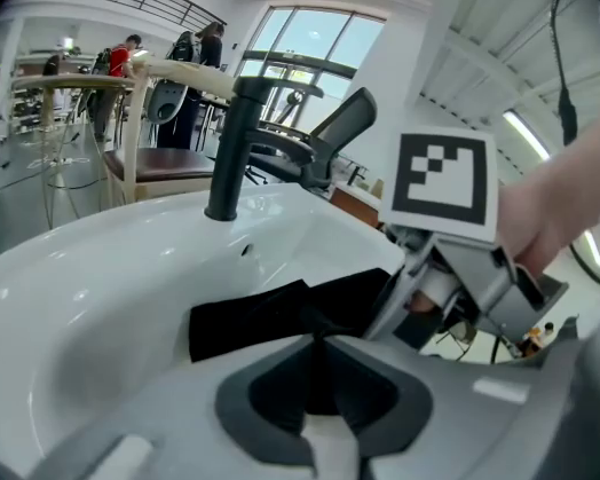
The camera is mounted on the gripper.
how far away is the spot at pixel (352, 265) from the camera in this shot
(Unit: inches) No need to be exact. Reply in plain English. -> 17 inches.
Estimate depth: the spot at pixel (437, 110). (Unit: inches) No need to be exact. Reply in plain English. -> Approximately 96 inches.
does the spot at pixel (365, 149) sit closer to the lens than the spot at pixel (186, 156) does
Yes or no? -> No.
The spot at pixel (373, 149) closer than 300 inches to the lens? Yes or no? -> Yes.
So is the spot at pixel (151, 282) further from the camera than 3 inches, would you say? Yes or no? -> Yes.
